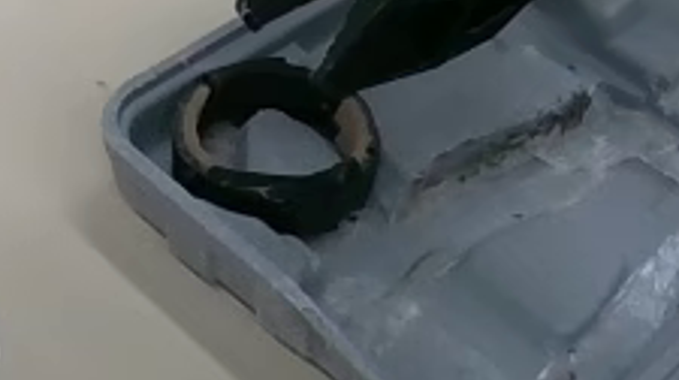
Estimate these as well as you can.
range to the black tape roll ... 24.2 cm.
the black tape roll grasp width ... 4.3 cm.
